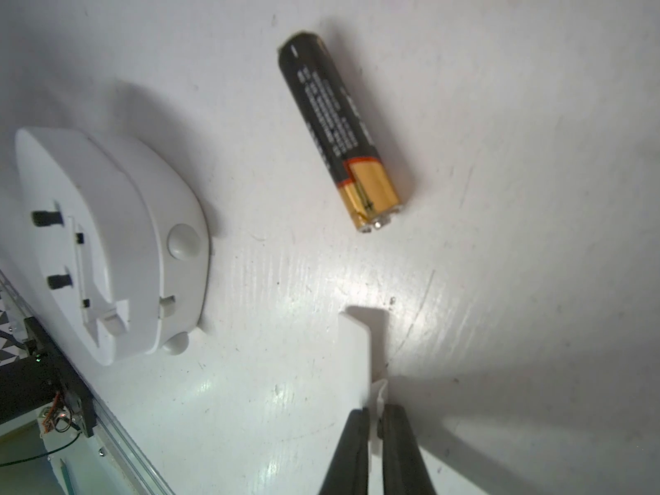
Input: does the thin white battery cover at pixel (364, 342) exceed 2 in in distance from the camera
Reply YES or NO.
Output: YES.
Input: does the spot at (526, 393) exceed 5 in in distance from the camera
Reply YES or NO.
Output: NO.
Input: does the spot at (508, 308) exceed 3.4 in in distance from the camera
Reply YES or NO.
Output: NO.
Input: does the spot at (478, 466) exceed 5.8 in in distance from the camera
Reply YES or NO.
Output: NO.
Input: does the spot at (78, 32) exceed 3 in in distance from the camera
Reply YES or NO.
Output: YES.
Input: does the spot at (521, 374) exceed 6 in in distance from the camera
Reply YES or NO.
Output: NO.
